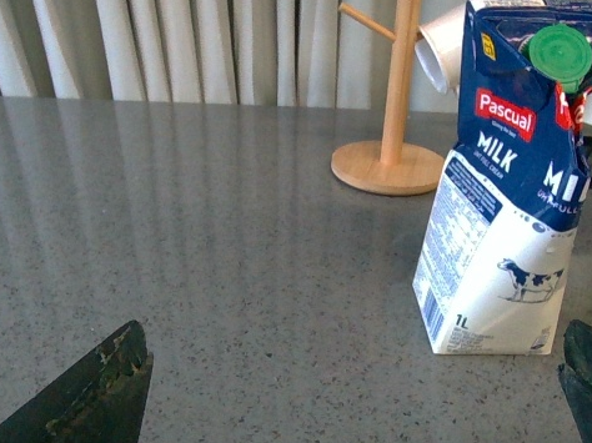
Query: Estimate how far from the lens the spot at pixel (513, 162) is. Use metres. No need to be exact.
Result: 0.25
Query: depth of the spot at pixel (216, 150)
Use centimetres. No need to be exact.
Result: 58
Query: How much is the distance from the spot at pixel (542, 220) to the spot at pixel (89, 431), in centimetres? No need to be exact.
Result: 21
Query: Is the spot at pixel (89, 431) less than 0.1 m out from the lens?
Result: yes
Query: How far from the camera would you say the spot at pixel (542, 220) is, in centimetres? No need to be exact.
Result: 23
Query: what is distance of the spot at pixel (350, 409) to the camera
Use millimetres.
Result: 261
